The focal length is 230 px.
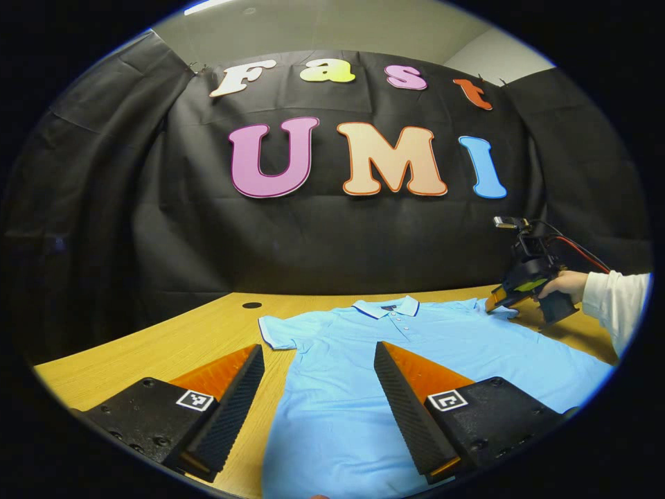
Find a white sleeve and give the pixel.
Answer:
(613, 298)

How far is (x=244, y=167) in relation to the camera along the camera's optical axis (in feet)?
1.996

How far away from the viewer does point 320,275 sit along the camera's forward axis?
2.112 feet

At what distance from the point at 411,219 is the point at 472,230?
0.712ft

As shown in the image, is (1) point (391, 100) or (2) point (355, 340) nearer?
(2) point (355, 340)

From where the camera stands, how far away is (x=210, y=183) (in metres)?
0.608

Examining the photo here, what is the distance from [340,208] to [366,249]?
0.149 meters

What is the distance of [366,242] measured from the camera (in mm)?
627

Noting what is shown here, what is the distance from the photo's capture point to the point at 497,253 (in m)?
0.605

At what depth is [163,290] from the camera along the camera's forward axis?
1.927ft

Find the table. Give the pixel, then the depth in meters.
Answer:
(176, 346), 0.257 meters

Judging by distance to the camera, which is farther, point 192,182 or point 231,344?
point 192,182

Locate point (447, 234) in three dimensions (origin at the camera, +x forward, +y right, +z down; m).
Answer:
(0.612, 0.353, -0.053)

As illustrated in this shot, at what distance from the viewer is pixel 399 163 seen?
23.84 inches

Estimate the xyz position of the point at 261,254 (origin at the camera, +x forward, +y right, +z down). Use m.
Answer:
(0.641, -0.213, 0.015)

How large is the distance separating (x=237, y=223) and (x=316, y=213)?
0.245 m

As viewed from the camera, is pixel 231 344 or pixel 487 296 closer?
pixel 231 344

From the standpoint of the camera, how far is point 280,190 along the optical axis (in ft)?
2.019

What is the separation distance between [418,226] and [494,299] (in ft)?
1.098
